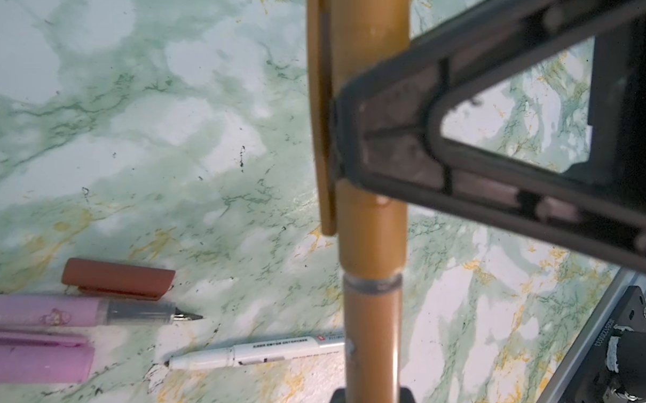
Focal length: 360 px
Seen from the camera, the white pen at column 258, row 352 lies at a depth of 19.6 cm.
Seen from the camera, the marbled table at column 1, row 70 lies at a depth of 17.8 cm.
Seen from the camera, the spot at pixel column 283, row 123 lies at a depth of 23.3 cm.
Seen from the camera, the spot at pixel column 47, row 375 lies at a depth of 16.0 cm.
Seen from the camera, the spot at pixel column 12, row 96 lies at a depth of 17.8 cm.
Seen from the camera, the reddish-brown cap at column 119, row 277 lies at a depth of 17.6 cm.
